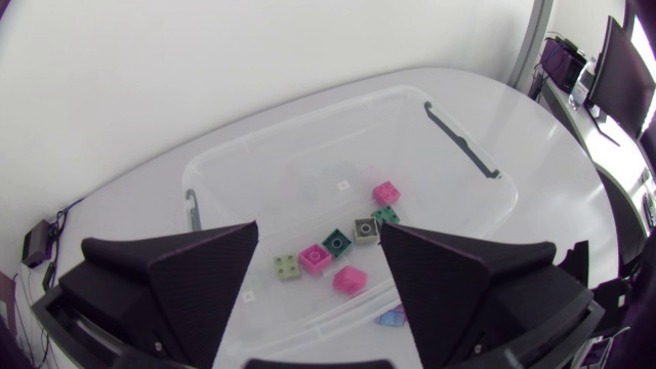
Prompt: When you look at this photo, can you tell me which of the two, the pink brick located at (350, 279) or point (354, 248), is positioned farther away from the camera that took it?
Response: When the pink brick located at (350, 279) and point (354, 248) are compared by camera distance, the farther is point (354, 248).

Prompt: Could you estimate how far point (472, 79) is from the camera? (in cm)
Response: The camera sees point (472, 79) at a depth of 59.3 cm.

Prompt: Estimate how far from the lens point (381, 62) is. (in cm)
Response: The depth of point (381, 62) is 58.0 cm.

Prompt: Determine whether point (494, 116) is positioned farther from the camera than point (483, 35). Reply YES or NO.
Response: NO

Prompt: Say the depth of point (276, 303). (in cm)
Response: The camera sees point (276, 303) at a depth of 27.5 cm.

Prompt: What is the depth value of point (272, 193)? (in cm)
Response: The camera is separated from point (272, 193) by 28.1 cm.

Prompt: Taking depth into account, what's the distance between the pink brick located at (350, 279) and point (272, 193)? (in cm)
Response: Point (272, 193) lies at a distance from the pink brick located at (350, 279) of about 14.0 cm.

